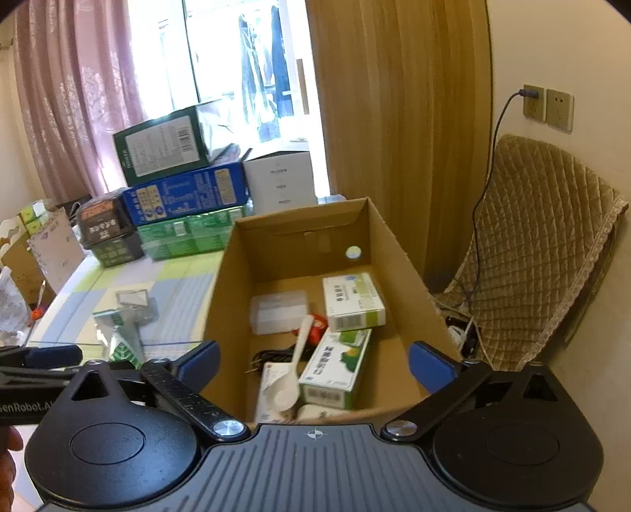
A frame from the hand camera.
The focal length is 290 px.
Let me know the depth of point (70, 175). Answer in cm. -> 131.0
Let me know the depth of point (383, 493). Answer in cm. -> 3.9
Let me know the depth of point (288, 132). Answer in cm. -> 186.3
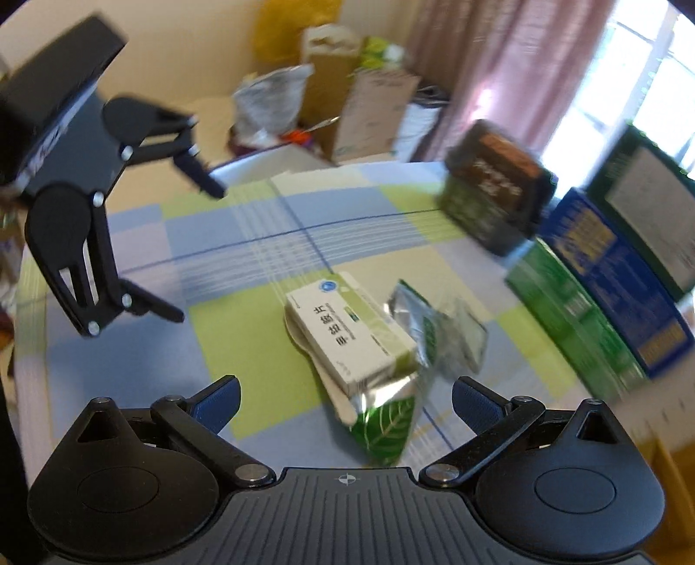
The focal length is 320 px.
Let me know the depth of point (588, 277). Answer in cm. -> 32.8
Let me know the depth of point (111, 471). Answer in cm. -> 4.6
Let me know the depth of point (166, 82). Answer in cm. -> 108.5
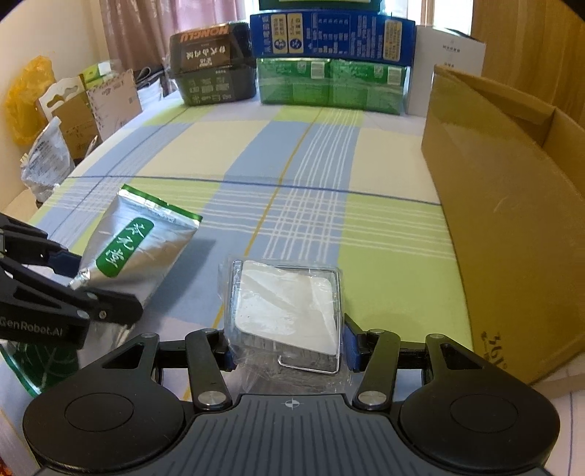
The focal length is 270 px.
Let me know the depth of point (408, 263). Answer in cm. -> 20.5
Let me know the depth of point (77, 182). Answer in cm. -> 34.0
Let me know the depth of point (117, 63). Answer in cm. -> 93.1
